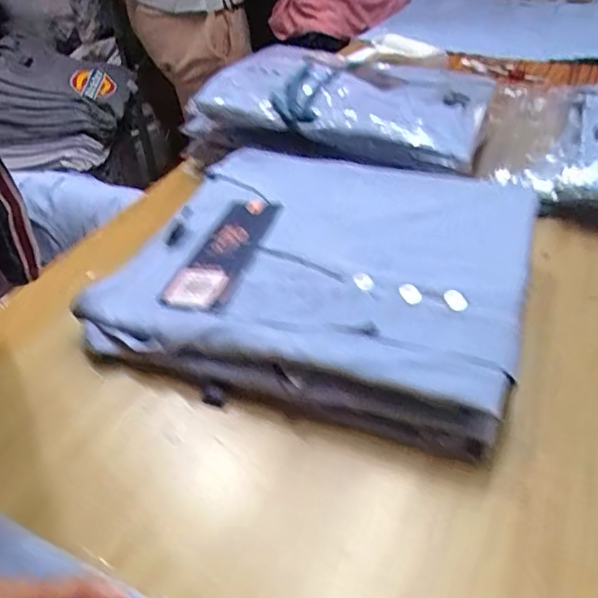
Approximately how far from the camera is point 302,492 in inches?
11.82

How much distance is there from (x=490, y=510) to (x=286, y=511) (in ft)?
0.34

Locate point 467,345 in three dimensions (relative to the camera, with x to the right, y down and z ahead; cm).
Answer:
(9.3, 2.6, 30.5)

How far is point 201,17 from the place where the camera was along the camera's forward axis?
1224 millimetres

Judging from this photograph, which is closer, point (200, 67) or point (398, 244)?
point (398, 244)

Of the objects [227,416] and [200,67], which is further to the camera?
[200,67]

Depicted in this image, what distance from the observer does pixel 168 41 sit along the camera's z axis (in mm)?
1295

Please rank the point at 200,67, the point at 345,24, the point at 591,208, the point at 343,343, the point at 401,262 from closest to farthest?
the point at 343,343 → the point at 401,262 → the point at 591,208 → the point at 345,24 → the point at 200,67

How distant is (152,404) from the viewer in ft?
1.15

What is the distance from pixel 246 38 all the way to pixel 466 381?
1242mm

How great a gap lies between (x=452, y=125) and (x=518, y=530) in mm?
352

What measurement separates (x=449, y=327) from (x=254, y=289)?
127 mm

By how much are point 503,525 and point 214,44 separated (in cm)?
125.3

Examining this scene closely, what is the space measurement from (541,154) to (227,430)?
400 mm

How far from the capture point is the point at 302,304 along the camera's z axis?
0.35 m

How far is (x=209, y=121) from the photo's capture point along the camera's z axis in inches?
20.63

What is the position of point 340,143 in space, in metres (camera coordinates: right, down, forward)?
(0.037, -0.138, 0.492)

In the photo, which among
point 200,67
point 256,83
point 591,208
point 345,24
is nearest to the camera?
point 591,208

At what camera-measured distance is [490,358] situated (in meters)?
0.30

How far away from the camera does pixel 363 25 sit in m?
1.08

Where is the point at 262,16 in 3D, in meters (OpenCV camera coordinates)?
(-0.083, -0.646, 1.265)

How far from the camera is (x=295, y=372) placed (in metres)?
0.32

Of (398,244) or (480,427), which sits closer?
(480,427)
